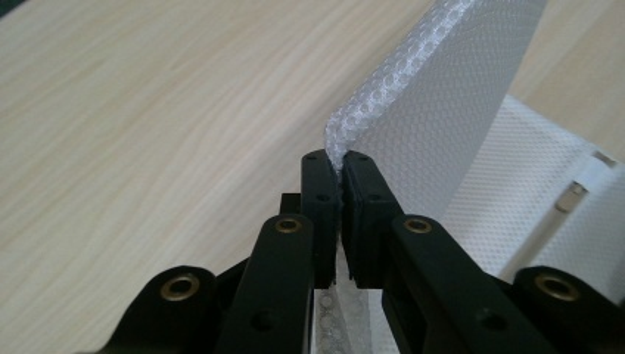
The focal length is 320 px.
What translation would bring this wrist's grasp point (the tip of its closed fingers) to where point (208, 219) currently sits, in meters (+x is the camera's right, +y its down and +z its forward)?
(-0.088, 0.029, 0.127)

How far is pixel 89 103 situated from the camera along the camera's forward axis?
0.889 feet

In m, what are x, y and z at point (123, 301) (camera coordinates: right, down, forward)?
(-0.134, 0.088, 0.224)

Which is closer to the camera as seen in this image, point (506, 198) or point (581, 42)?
point (506, 198)

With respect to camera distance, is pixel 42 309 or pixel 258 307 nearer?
pixel 258 307

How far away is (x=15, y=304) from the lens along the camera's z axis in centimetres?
22.6

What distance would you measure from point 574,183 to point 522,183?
0.04 m

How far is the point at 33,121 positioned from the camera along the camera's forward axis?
268 millimetres

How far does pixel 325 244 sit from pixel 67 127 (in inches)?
11.10

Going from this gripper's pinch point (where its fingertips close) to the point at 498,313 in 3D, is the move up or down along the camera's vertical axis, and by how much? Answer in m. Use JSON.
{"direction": "down", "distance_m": 0.019}

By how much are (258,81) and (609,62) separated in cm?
29.4

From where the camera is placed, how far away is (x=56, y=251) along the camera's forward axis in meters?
0.24

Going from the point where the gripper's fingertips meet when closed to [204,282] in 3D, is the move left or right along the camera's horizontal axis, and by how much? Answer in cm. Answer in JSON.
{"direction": "left", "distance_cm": 3.1}

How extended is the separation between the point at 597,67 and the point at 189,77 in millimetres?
344

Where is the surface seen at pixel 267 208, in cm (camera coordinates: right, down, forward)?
(-3.4, 2.3, 23.9)

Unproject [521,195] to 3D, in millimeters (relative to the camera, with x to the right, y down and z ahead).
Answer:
(154, 13, 235)

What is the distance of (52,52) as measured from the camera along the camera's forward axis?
0.29 m

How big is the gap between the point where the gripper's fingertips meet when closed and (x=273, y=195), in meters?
0.14

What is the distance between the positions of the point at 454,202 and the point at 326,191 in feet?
0.59

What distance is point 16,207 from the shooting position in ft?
0.81

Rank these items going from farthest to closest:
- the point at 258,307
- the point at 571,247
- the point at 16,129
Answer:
the point at 16,129, the point at 571,247, the point at 258,307

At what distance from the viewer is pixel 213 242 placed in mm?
233

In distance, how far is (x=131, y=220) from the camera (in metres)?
0.24

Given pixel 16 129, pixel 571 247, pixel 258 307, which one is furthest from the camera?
pixel 16 129

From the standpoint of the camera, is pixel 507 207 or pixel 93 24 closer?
pixel 507 207

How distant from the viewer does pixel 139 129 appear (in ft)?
0.86

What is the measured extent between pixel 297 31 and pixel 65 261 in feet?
0.85
